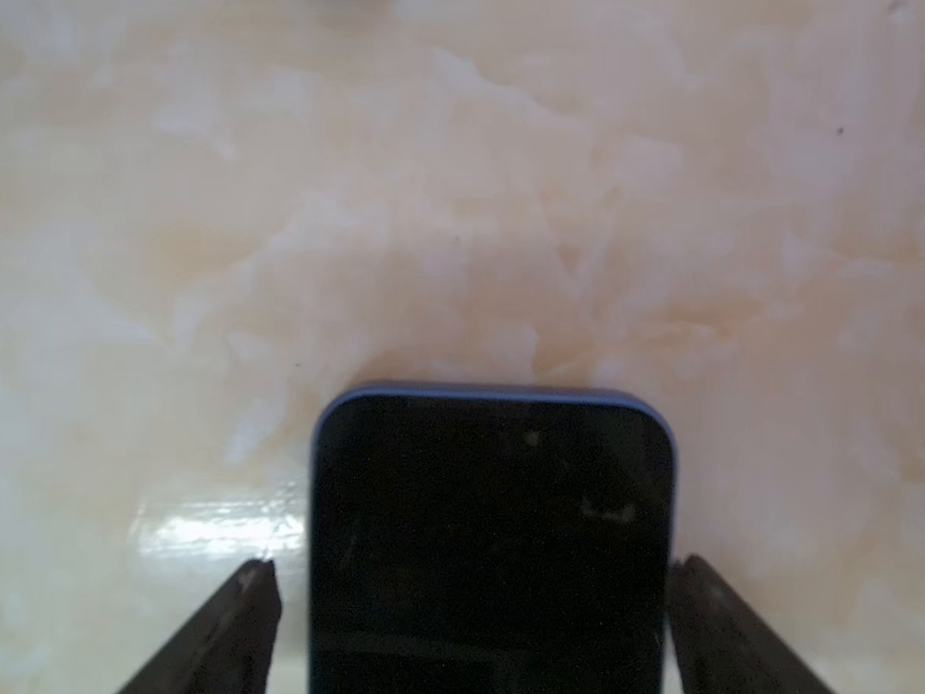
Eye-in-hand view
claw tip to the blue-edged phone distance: 1.1 centimetres
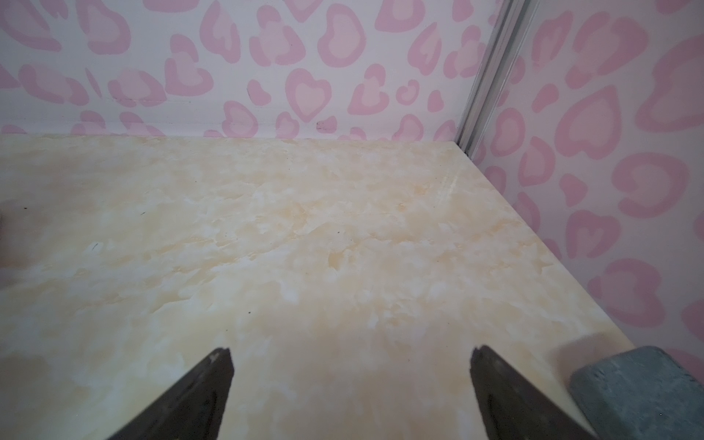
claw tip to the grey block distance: 18.8 centimetres
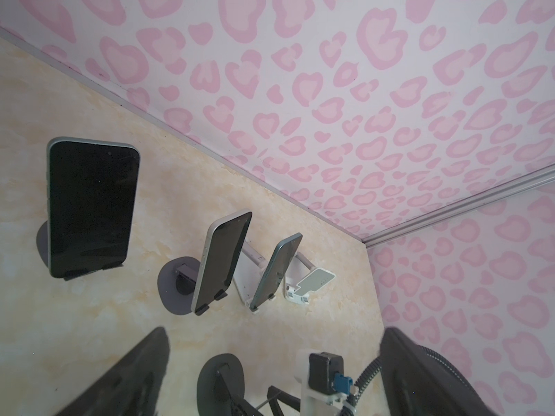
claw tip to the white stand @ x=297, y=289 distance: 43.8 centimetres
